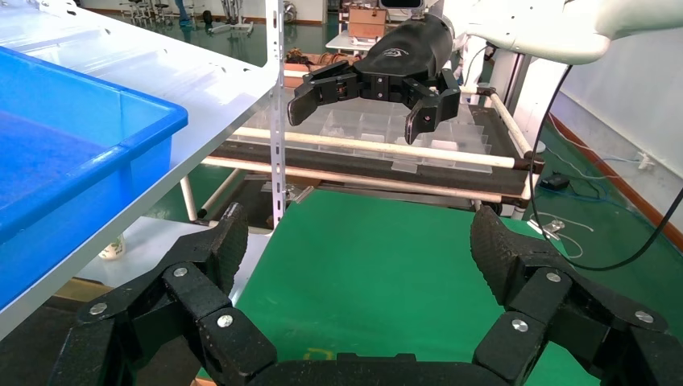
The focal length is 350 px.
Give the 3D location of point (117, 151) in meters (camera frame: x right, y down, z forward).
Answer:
(-0.181, -0.037, 0.281)

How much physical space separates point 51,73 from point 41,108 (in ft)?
0.168

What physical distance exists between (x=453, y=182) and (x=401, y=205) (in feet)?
0.824

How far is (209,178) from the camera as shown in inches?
82.06

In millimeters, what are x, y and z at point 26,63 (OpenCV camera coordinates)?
(-323, -138, 356)

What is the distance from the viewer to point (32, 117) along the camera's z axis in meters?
0.394

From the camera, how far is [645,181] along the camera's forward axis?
2.353 m

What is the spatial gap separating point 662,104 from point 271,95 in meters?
2.805

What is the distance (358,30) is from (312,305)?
294.7 centimetres

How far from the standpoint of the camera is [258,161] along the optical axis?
40.91 inches

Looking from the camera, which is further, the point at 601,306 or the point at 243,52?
the point at 243,52

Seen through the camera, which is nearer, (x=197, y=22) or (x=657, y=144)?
(x=657, y=144)

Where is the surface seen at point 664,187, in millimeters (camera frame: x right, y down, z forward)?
(2056, -61, 2220)

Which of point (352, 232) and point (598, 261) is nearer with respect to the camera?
point (352, 232)

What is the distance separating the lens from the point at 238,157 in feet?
3.435

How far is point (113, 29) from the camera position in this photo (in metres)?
0.739

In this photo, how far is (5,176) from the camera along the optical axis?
0.315 meters

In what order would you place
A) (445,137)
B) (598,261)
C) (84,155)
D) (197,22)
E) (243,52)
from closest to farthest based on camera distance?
(84,155), (445,137), (598,261), (243,52), (197,22)

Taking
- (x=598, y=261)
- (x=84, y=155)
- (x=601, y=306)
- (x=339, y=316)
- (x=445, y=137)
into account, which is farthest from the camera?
(x=598, y=261)

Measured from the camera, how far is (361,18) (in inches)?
116.57

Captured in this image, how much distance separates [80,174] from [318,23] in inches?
225.04

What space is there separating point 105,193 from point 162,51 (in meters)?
0.514

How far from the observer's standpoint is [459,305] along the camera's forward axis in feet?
1.895
